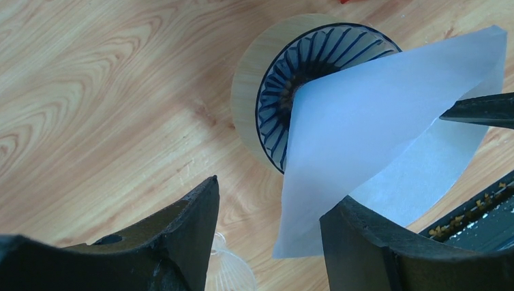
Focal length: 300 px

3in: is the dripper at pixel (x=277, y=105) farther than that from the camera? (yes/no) Yes.
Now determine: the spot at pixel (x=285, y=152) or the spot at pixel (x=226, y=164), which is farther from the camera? spot at pixel (x=226, y=164)
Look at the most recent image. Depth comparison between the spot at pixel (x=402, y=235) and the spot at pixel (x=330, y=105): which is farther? spot at pixel (x=330, y=105)
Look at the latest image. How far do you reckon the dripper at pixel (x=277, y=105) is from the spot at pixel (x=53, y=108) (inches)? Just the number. 9.6
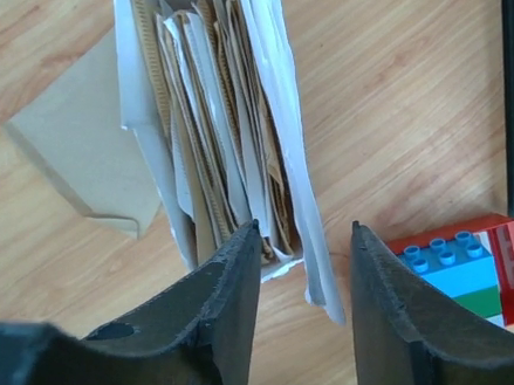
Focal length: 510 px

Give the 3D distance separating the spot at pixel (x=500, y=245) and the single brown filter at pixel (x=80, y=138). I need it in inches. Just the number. 11.0
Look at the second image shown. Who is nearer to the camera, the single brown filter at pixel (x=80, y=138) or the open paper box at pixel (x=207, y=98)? open paper box
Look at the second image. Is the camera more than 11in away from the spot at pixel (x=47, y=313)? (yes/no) Yes.
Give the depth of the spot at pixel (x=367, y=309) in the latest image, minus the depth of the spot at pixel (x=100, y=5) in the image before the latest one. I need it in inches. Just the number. -7.3
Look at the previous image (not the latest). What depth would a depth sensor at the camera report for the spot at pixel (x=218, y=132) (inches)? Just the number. 12.6
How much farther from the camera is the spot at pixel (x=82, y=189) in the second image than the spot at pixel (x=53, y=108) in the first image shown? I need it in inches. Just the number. 1.8
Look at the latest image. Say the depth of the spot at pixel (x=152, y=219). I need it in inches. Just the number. 13.6
